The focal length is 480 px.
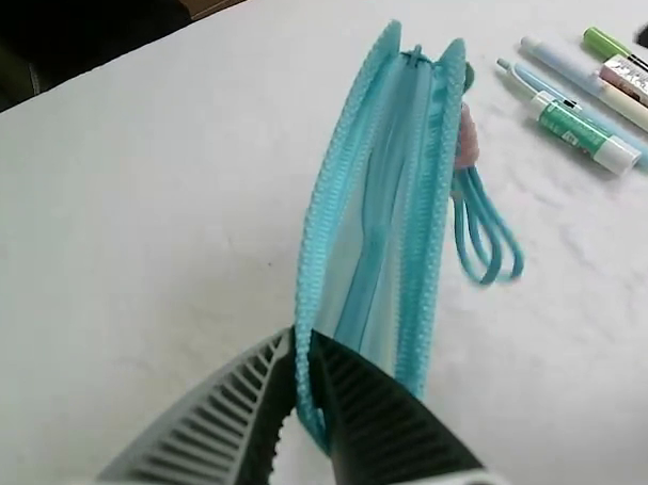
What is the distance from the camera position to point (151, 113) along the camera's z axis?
353 mm

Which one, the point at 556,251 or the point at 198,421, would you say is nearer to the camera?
the point at 198,421

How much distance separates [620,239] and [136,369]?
0.992ft

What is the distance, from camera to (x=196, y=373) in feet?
0.981

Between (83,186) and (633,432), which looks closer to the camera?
(633,432)

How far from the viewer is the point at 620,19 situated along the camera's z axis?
323 millimetres

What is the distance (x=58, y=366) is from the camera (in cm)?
31.3

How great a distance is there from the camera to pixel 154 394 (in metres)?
0.298

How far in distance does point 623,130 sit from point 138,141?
32.1cm

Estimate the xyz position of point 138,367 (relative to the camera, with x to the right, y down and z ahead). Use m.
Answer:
(-0.117, 0.079, 0.305)

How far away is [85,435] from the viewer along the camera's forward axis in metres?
0.297

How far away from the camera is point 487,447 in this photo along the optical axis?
26.0 cm

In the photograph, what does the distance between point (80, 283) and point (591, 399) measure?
31.8 centimetres

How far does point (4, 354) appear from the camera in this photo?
1.050ft

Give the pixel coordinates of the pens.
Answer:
(582,83)

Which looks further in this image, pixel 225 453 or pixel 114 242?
pixel 114 242

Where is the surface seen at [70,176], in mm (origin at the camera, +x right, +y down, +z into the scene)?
(-183, -48, 348)

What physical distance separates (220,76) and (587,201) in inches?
10.21
